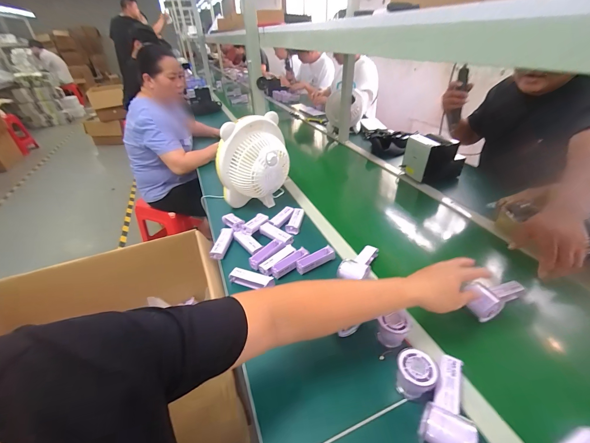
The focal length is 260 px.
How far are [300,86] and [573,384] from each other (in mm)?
2484

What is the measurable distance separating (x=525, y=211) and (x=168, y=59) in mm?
1433

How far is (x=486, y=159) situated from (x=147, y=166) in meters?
1.567

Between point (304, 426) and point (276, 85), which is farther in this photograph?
point (276, 85)

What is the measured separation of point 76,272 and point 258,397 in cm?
58.5

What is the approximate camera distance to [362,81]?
1902 mm

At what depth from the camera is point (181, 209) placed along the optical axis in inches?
56.67

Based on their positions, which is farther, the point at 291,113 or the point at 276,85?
the point at 276,85

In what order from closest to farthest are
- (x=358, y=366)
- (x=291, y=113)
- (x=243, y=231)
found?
(x=358, y=366)
(x=243, y=231)
(x=291, y=113)

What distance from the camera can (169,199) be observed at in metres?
1.405

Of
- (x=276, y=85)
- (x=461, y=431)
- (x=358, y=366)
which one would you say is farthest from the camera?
(x=276, y=85)

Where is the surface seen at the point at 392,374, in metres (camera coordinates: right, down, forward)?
(0.166, 0.260, 0.448)

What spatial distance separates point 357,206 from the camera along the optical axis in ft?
4.606

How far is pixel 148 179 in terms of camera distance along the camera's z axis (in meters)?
1.346

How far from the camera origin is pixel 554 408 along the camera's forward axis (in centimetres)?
43.4

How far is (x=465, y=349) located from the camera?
538 mm

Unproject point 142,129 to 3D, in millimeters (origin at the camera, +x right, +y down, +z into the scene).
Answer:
(-677, -406, 1166)

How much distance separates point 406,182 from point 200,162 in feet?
2.956

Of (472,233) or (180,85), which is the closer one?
(472,233)

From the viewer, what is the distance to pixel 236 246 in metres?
0.749

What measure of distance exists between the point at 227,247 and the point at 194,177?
768mm

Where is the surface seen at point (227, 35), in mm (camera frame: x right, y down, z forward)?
(-406, -1106, 1564)

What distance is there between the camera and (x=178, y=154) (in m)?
1.159
